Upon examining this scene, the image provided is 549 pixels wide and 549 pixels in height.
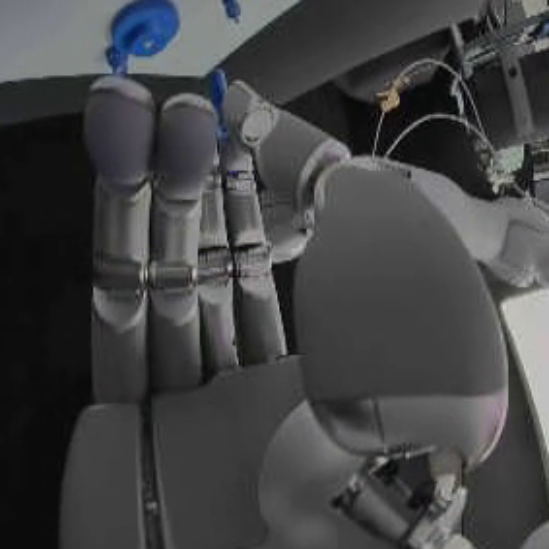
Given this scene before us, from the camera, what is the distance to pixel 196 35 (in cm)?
22.3

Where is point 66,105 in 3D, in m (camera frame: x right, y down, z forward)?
(-0.251, -0.145, 0.223)

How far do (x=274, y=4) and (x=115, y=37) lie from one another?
171 mm

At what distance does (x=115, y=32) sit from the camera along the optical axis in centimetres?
14.8

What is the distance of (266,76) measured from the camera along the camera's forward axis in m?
0.441

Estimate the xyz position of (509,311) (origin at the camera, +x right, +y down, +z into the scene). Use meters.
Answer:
(1.694, 0.309, 1.461)

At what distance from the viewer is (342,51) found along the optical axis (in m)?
0.436

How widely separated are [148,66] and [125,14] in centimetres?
10.4

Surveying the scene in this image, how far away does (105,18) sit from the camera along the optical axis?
5.34 inches

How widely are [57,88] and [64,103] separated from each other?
44 millimetres

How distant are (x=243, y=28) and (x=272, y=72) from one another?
8.23 inches

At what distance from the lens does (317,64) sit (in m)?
0.476

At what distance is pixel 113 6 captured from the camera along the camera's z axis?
12.9 centimetres

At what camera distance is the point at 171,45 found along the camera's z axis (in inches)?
8.56

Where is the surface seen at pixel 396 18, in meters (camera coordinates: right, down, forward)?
(0.220, -0.353, 0.333)

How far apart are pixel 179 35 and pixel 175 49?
0.081ft

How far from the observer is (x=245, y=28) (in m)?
0.246

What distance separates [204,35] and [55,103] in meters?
0.185
